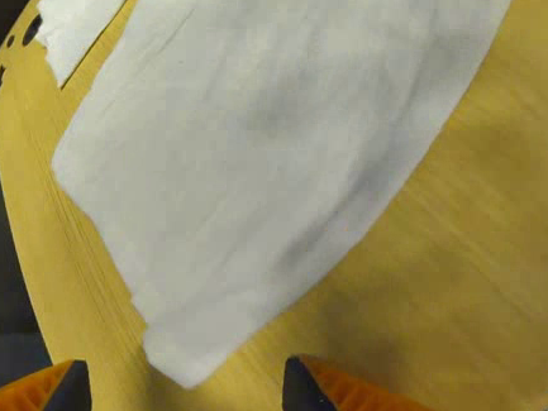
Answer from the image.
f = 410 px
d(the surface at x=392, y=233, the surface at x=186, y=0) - 9in
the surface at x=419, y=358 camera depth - 5in
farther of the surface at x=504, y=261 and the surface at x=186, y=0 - the surface at x=186, y=0
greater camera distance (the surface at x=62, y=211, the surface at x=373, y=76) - the surface at x=62, y=211
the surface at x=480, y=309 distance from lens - 5in
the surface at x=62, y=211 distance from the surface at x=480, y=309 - 11in
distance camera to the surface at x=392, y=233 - 6in
